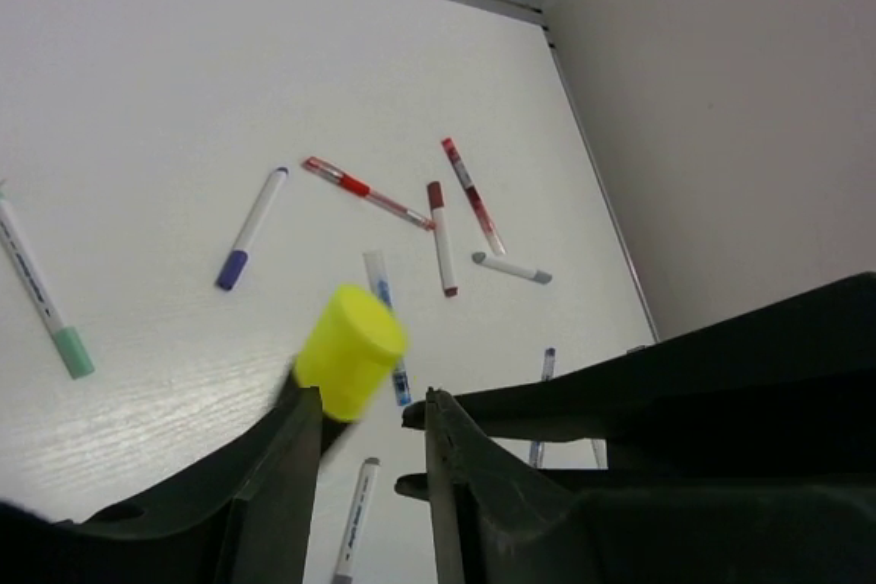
Prompt: Euclidean distance, fingertips → the blue pen at (x=234, y=265)?
(1) 32.4 cm
(2) 88.7 cm
(3) 53.6 cm
Response: (1) 32.4 cm

Prompt: how far is the red pen at (x=317, y=166) off the gripper centerline, left or right?
(1) right 5.9 cm
(2) left 5.9 cm
Response: (2) left 5.9 cm

Prompt: Robot, how far forward along the tool axis is the red pen at (x=317, y=166) from your fingertips?
(1) 36.6 cm
(2) 20.7 cm
Response: (1) 36.6 cm

